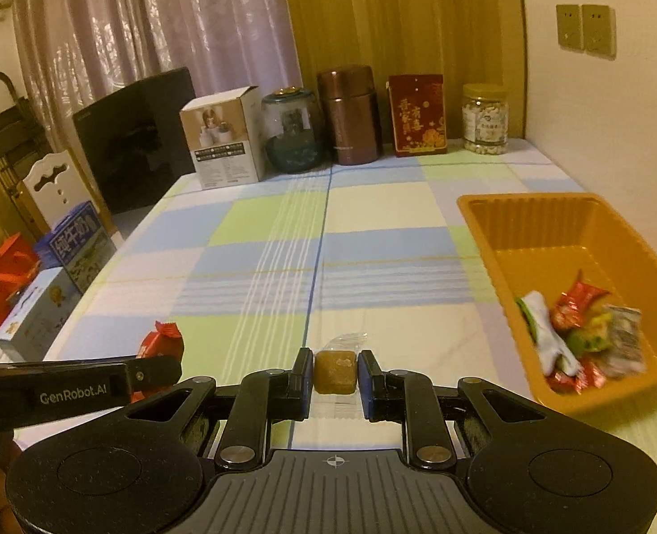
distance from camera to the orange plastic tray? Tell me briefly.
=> Close to 34.4 centimetres.
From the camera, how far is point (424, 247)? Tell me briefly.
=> 40.5 centimetres, roughly.
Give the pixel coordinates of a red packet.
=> (419, 113)
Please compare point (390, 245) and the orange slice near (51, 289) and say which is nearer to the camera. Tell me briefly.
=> This image doesn't seem to have an orange slice in it.
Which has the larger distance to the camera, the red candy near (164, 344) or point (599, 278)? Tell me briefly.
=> Point (599, 278) is deeper.
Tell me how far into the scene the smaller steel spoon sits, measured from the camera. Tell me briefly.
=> I can't spot any smaller steel spoon.
